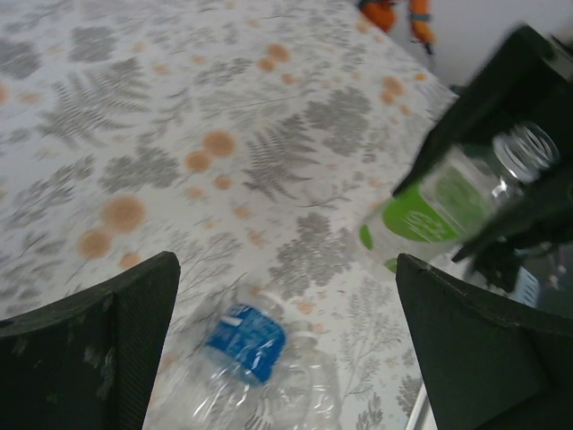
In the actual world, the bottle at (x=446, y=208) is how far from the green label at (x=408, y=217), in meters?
0.026
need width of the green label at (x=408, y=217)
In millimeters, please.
38
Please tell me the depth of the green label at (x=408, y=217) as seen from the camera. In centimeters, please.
24.7
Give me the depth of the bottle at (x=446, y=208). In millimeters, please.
230
